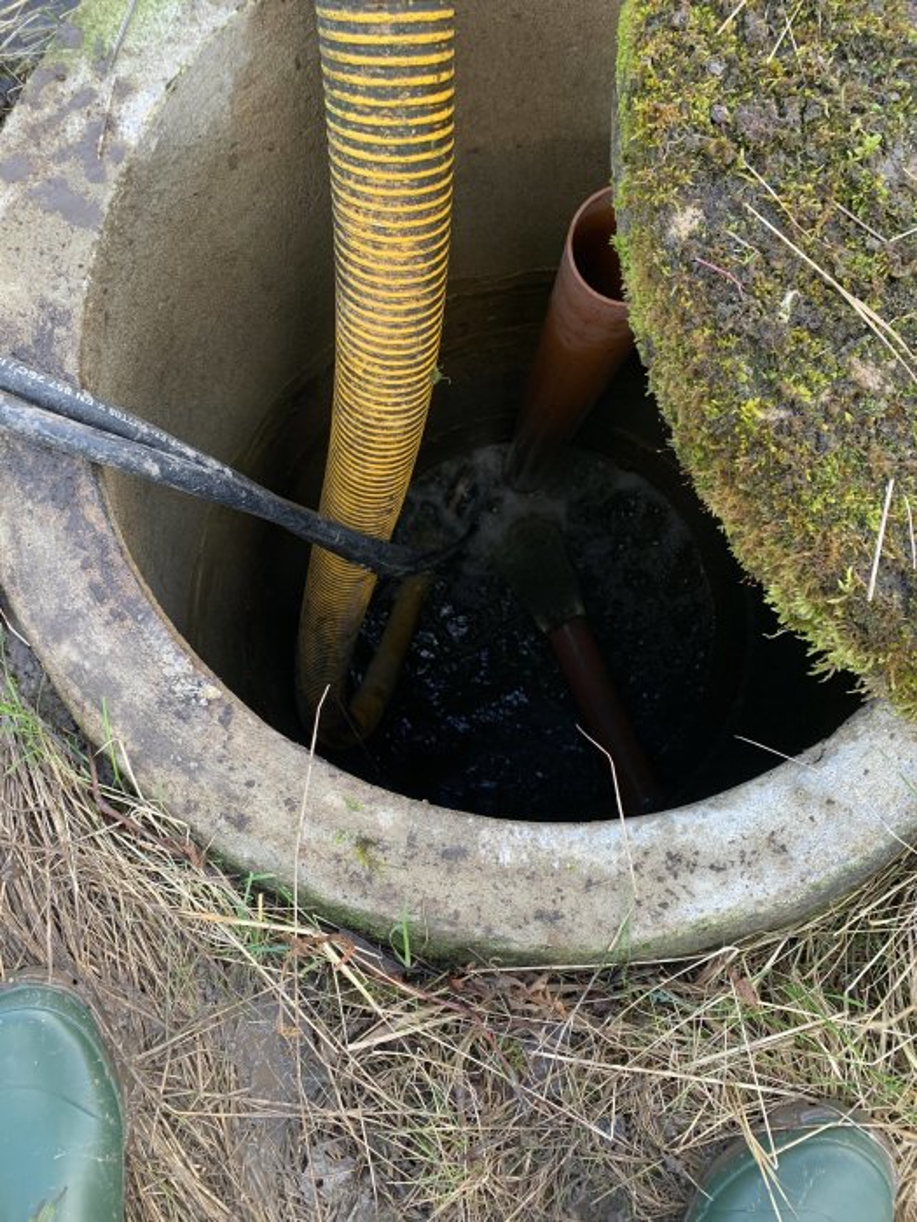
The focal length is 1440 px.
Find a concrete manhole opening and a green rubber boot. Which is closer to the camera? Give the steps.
Concrete manhole opening: pixel (482, 629), depth ≈ 116.2 cm
Green rubber boot: pixel (802, 1173), depth ≈ 74.0 cm
Depths: 74.0 < 116.2
Answer: green rubber boot
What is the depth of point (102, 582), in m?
0.709
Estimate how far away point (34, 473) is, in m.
0.718
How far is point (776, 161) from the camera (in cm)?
67.7
